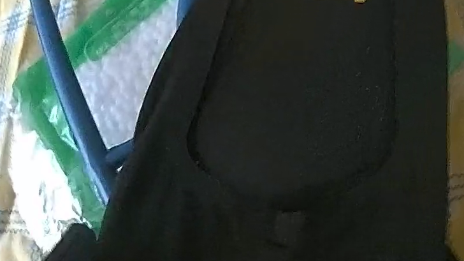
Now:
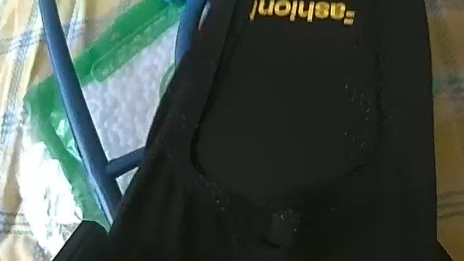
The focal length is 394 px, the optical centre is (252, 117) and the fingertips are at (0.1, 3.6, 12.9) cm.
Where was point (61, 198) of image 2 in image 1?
[57, 192]
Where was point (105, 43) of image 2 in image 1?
[98, 19]
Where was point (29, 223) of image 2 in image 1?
[24, 220]
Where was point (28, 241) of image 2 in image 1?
[24, 240]
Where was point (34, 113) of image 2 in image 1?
[24, 100]
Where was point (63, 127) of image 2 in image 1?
[56, 114]
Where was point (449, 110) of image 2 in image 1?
out of view
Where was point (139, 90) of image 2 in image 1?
[137, 68]
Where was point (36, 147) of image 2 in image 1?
[28, 137]
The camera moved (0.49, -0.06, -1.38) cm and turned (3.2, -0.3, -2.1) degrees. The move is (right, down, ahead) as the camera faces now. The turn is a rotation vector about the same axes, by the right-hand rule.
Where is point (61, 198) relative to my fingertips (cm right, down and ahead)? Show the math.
Same point in image 1: (57, 192)
Lens distortion: too large to triangulate
Depth by eye ≈ 14.4 cm
Right of the camera ≈ -7.8 cm
Down from the camera ≈ 3.3 cm
Offset = (right, down, depth) − fingertips = (-7.8, 3.3, 14.4) − (0.1, 3.6, 12.9) = (-7.9, -0.3, 1.5) cm
Would closing now pinch that exact spot? no
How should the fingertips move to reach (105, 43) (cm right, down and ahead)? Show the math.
Same point in image 1: (98, 19)
Lens distortion: too large to triangulate
Depth by eye ≈ 16.8 cm
Right of the camera ≈ -6.7 cm
Down from the camera ≈ -3.4 cm
Offset = (right, down, depth) − fingertips = (-6.7, -3.4, 16.8) − (0.1, 3.6, 12.9) = (-6.8, -7.0, 3.9) cm
Would closing now pinch that exact spot? no
